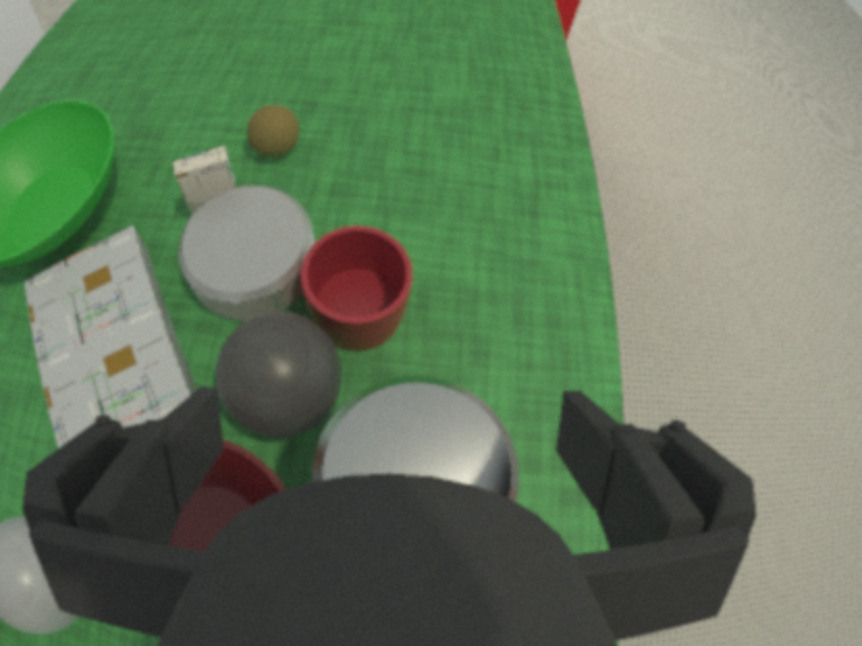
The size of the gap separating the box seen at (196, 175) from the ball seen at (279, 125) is 33 millimeters.
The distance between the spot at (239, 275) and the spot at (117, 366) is 90 millimeters.
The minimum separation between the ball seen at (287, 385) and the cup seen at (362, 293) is 4 millimeters.
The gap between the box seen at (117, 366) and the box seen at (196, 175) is 40 millimeters.
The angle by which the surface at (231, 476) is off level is 49°.
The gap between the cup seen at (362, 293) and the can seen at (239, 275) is 4 millimeters.
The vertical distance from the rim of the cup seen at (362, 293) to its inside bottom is 41 millimeters.
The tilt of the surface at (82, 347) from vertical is 90°.
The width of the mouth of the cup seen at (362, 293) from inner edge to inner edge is 54 millimeters.
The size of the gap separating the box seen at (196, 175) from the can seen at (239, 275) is 5 millimeters.
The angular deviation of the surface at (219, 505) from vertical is 90°.
